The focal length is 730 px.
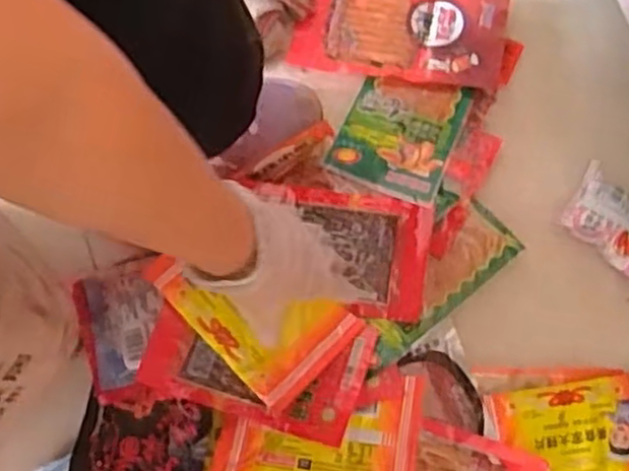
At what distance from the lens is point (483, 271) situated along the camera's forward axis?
647mm

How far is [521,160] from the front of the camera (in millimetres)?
690

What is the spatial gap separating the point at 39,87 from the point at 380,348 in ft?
1.367

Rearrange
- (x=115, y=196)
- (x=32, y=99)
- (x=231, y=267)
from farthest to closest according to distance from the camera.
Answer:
1. (x=231, y=267)
2. (x=115, y=196)
3. (x=32, y=99)

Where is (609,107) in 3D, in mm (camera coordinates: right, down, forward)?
(281, -123, 689)

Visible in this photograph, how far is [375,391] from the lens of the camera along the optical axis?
605 mm

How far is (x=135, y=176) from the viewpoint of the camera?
32.9 cm

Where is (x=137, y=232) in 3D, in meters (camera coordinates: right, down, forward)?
(-0.089, -0.001, 0.372)

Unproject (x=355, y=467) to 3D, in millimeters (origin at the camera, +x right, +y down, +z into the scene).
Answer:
(32, 182, 574)

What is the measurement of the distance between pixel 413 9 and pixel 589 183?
0.236 meters

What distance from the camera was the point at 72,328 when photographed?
1.827 feet

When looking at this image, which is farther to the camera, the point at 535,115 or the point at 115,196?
the point at 535,115

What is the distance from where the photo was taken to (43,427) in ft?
2.130

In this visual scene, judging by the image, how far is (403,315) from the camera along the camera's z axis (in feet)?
2.065

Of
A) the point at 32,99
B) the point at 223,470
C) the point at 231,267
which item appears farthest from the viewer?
the point at 223,470

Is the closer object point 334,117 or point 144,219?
point 144,219

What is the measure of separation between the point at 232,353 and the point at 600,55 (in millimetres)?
454

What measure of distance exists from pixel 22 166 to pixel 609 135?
1.835 feet

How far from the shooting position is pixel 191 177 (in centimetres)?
36.4

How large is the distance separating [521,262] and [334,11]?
296mm

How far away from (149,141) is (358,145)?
0.361m

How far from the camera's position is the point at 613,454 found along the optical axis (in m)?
0.615

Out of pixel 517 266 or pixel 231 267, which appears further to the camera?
pixel 517 266
